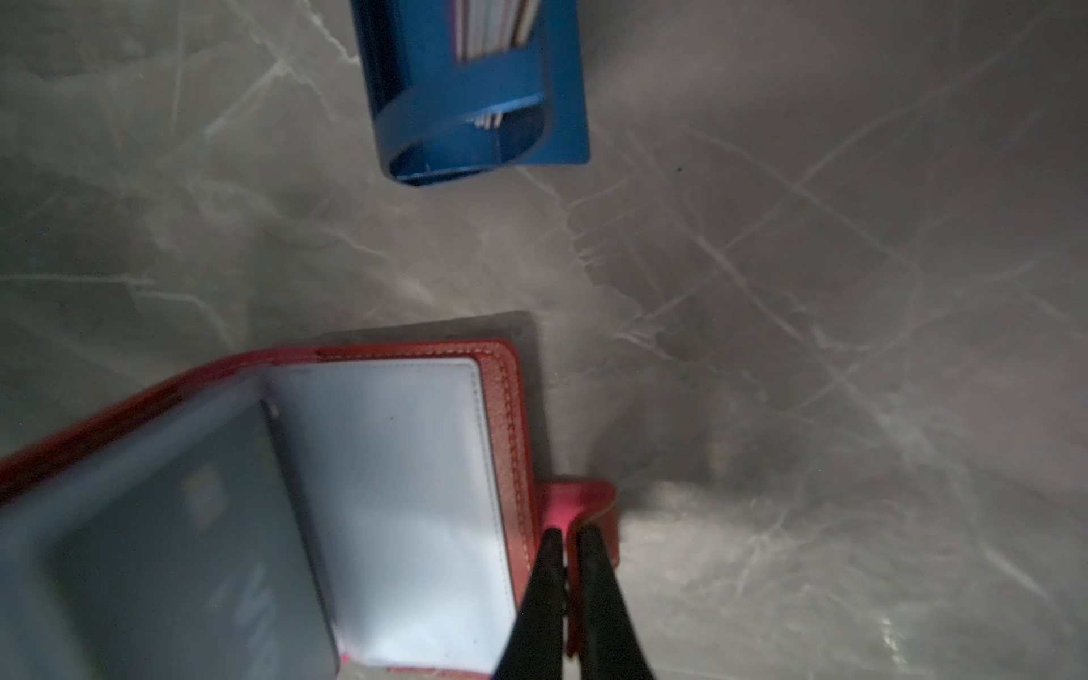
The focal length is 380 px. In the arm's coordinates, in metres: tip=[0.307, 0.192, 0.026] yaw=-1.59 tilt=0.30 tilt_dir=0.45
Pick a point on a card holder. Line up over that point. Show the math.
Card holder: at (505, 411)
Where the gripper would land: (565, 515)
Error right in the image ≈ -0.017 m
Error up in the image ≈ 0.028 m
Image right, in the arm's axes = (cos(yaw), sin(yaw)) = (cos(-1.59), sin(-1.59)) = (-0.019, -1.000)
Image up, in the arm's axes = (-sin(yaw), cos(yaw)) = (1.000, -0.019)
Move = error right * image right + error up * image up = -0.017 * (-0.019, -1.000) + 0.028 * (1.000, -0.019) = (0.028, 0.016) m
Target = tip + move = (0.307, 0.192) + (0.028, 0.016) = (0.335, 0.208) m
Length of the move = sqrt(0.028^2 + 0.016^2) = 0.032 m
Lined up already (within 0.02 m)? 0.032 >= 0.02, so no
